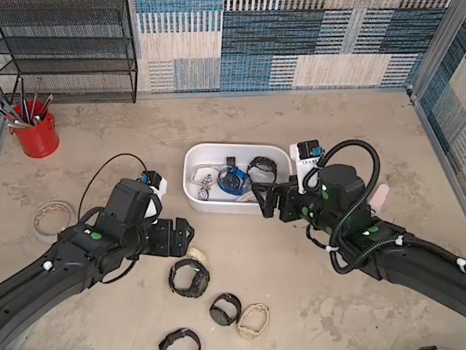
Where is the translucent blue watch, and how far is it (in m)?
(235, 181), 1.037 m
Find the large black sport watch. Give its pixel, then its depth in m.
(200, 283), 0.856 m
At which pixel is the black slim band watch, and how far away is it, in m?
(226, 309), 0.864 m
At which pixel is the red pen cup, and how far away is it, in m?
(37, 132), 1.061 m
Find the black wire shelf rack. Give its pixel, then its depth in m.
(86, 47), 1.151 m
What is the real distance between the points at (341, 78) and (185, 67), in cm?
44.7
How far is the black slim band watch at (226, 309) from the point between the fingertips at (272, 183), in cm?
26.5
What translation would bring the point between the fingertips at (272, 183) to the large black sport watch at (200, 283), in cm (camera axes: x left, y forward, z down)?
14.6, -2.5, 19.5
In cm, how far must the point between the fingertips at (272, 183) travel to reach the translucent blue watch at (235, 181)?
16.7
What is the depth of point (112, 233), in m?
0.662
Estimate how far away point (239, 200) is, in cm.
97.3
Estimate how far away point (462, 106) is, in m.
1.072
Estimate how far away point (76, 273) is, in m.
0.561
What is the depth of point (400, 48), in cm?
116.2
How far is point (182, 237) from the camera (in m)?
0.763
